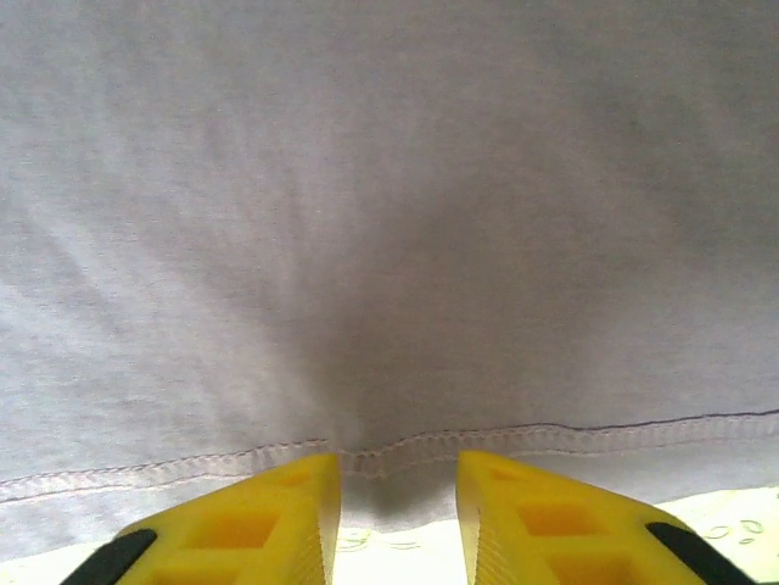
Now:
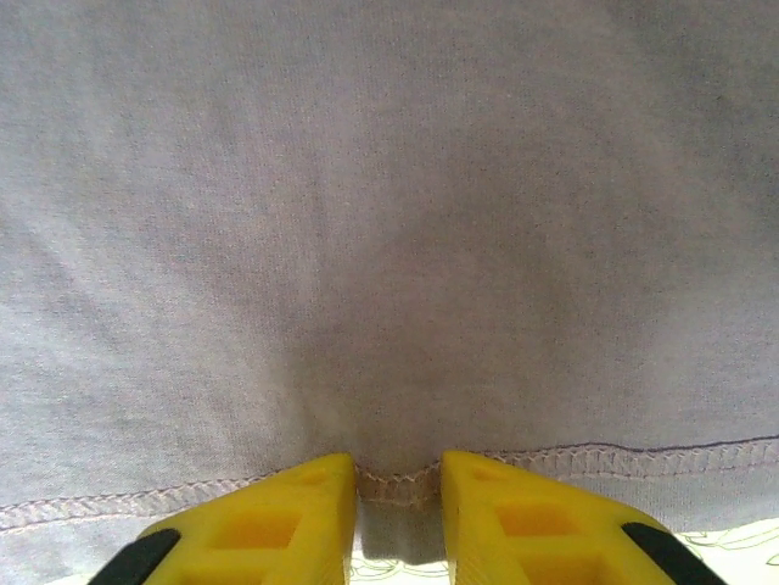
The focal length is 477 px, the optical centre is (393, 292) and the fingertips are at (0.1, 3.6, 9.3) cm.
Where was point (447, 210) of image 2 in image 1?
[406, 219]
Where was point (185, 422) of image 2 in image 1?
[180, 403]
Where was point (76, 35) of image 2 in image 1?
[92, 72]
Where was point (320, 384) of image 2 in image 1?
[299, 368]
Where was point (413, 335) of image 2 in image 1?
[378, 326]
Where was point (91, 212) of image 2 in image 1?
[101, 219]
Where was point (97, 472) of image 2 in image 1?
[102, 447]
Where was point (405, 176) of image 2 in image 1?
[368, 189]
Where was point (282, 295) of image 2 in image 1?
[264, 290]
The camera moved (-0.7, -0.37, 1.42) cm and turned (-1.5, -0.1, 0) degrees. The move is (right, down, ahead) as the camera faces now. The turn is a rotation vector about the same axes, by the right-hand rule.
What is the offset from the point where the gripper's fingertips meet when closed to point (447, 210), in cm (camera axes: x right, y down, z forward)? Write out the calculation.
Match in image 1: (406, 219)
Lens distortion: small
Without the rotation = (406, 219) rotated by (1.5, 0.1, 0) degrees = (407, 206)
Parallax in x = 407 - 447 = -40 px
Pixels from centre = 407 - 393 = 14 px
Depth = (focal length × move right - pixels from centre × move ahead) / parallax = (477 × (-0.7) - 14 × 1.42) / (-40) = (-333.9 - 19.88) / (-40) = -353.78 / (-40) = 8.8 cm
Right of the camera = (x - centre x) × depth / focal length = (447 - 393) × 8.8 / 477 = 1.0 cm
Down from the camera = (y - centre y) × depth / focal length = (210 - 292) × 8.8 / 477 = -1.5 cm
From the fingertips = (right, down, depth) - fingertips = (1.0, -1.5, 8.8) - (0.1, 3.6, 9.3) = (0.9, -5.1, -0.5) cm
Between the fingers? no
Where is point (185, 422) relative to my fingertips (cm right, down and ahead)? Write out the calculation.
Match in image 1: (180, 403)
Lens distortion: small
Without the rotation = (180, 403) rotated by (1.5, 0.1, 0) degrees = (182, 390)
Parallax in y = 390 - 422 = -32 px
Pixels from centre = 390 - 292 = 98 px
Depth = (focal length × move down - pixels from centre × move ahead) / parallax = (477 × (-0.37) - 98 × 1.42) / (-32) = (-176.49 - 139.16) / (-32) = -315.65 / (-32) = 9.9 cm
Right of the camera = (x - centre x) × depth / focal length = (185 - 393) × 9.9 / 477 = -4.3 cm
Down from the camera = (y - centre y) × depth / focal length = (422 - 292) × 9.9 / 477 = 2.7 cm
From the fingertips = (right, down, depth) - fingertips = (-4.3, 2.7, 9.9) - (0.1, 3.6, 9.3) = (-4.4, -0.9, 0.6) cm
Between the fingers? maybe
